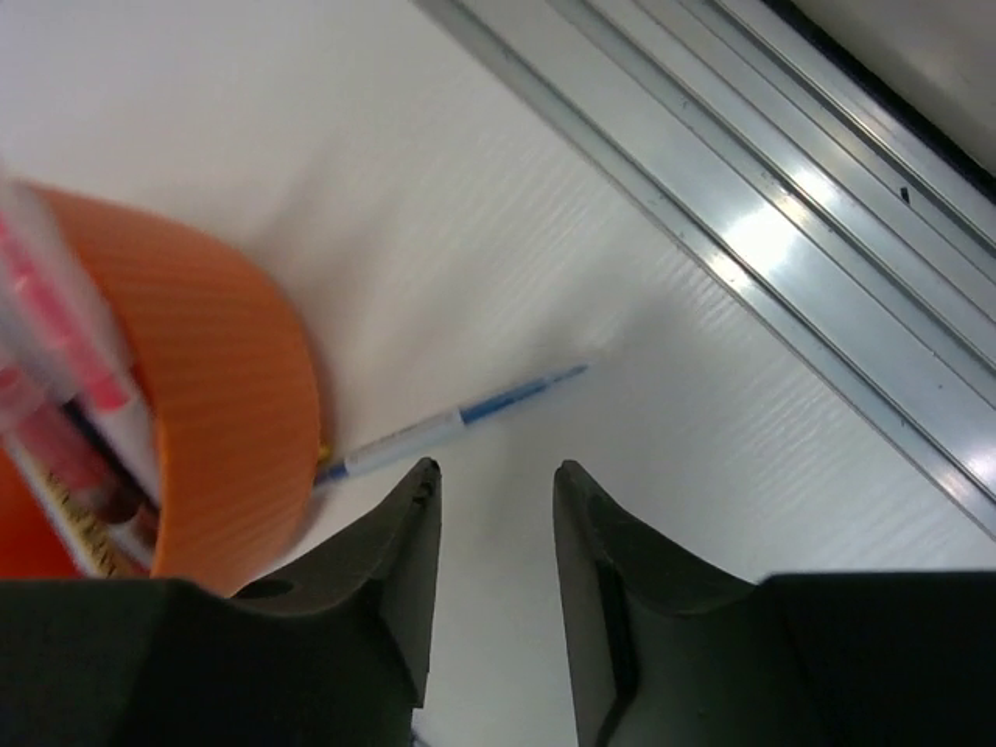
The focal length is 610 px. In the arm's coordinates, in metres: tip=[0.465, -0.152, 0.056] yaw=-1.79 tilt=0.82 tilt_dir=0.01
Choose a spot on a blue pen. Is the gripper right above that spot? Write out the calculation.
Blue pen: at (452, 417)
Spot straight below the gripper: (547, 433)
Offset right in the picture ≈ -0.035 m
Offset up in the picture ≈ 0.006 m
Picture right, in the arm's axes = (cos(yaw), sin(yaw)) = (cos(-1.79), sin(-1.79)) = (-0.217, -0.976)
Picture up, in the arm's axes = (-sin(yaw), cos(yaw)) = (0.976, -0.217)
Move = offset right × picture right + offset up × picture up = -0.035 × (-0.217, -0.976) + 0.006 × (0.976, -0.217) = (0.013, 0.033) m
Goal = tip + move = (0.465, -0.152) + (0.013, 0.033) = (0.478, -0.119) m
Distance to move = √(0.013² + 0.033²) = 0.035 m
Lined up (within 0.02 m)? 0.035 ≥ 0.02, so no
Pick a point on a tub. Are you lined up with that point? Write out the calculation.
Tub: at (220, 420)
Spot straight below the gripper: (547, 433)
Offset right in the picture ≈ -0.072 m
Offset up in the picture ≈ 0.013 m
Picture right, in the arm's axes = (cos(yaw), sin(yaw)) = (cos(-1.79), sin(-1.79)) = (-0.217, -0.976)
Picture up, in the arm's axes = (-sin(yaw), cos(yaw)) = (0.976, -0.217)
Move = offset right × picture right + offset up × picture up = -0.072 × (-0.217, -0.976) + 0.013 × (0.976, -0.217) = (0.028, 0.067) m
Goal = tip + move = (0.465, -0.152) + (0.028, 0.067) = (0.493, -0.085) m
Distance to move = √(0.028² + 0.067²) = 0.073 m
Lined up (within 0.02 m)? 0.073 ≥ 0.02, so no
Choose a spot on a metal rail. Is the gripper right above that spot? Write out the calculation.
Metal rail: at (778, 203)
Spot straight below the gripper: (547, 433)
Offset right in the picture ≈ 0.078 m
Offset up in the picture ≈ 0.079 m
Picture right, in the arm's axes = (cos(yaw), sin(yaw)) = (cos(-1.79), sin(-1.79)) = (-0.217, -0.976)
Picture up, in the arm's axes = (-sin(yaw), cos(yaw)) = (0.976, -0.217)
Move = offset right × picture right + offset up × picture up = 0.078 × (-0.217, -0.976) + 0.079 × (0.976, -0.217) = (0.060, -0.093) m
Goal = tip + move = (0.465, -0.152) + (0.060, -0.093) = (0.525, -0.245) m
Distance to move = √(0.060² + (-0.093)²) = 0.111 m
Lined up (within 0.02 m)? 0.111 ≥ 0.02, so no
